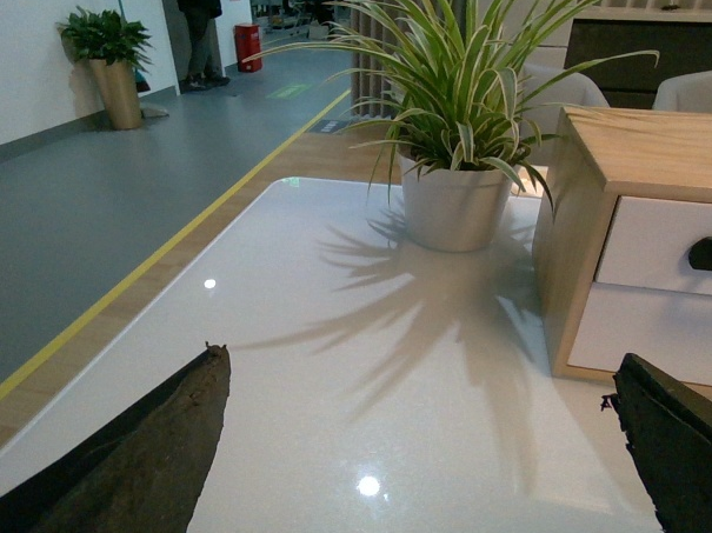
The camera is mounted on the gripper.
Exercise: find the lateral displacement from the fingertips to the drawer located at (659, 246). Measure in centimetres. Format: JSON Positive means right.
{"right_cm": 21.8}
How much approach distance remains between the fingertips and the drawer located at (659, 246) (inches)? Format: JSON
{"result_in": 9.9}
